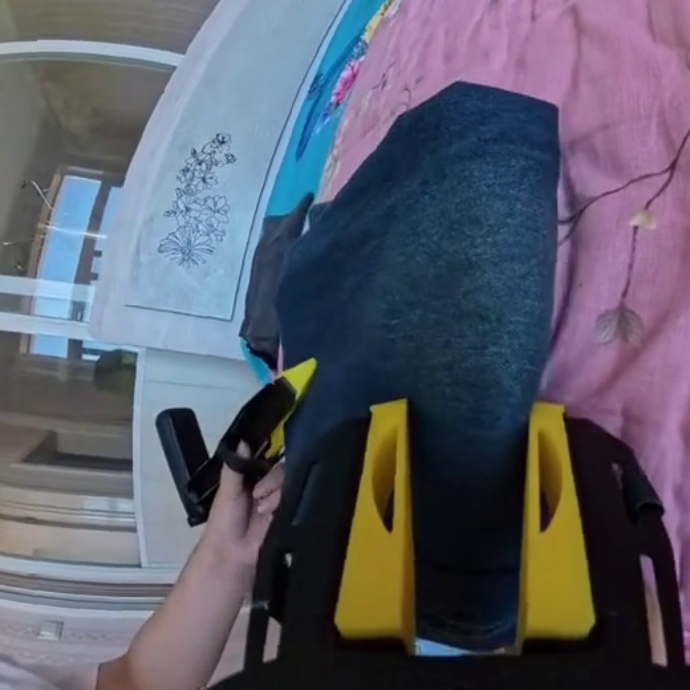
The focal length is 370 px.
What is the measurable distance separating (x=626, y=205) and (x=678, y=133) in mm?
54

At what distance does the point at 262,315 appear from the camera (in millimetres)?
1045

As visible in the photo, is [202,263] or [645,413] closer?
[645,413]

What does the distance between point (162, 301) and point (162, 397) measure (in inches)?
16.46

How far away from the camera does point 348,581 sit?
63 millimetres

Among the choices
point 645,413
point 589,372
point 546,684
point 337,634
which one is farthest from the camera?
point 589,372

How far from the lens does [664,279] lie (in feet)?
0.448

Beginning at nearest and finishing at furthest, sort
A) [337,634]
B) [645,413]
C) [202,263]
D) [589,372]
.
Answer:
[337,634], [645,413], [589,372], [202,263]

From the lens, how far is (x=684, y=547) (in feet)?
0.326

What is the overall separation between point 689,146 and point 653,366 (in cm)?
12.7

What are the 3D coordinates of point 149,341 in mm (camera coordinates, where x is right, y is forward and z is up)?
(-829, 1522, 37)

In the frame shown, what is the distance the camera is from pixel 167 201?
60.37 inches

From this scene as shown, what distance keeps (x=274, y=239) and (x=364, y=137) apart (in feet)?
1.644

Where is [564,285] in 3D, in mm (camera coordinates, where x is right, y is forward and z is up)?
(122, 187, 38)

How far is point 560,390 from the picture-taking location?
182 millimetres

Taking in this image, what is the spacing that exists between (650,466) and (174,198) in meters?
1.810

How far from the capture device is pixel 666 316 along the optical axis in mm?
131

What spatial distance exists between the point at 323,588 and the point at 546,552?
4.5cm

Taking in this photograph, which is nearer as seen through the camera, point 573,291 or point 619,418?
point 619,418

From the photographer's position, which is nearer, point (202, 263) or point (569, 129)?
point (569, 129)

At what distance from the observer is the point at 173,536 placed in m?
1.651

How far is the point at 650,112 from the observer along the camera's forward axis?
14.8cm

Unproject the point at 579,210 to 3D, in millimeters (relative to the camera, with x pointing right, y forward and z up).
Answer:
(138, 194, 91)
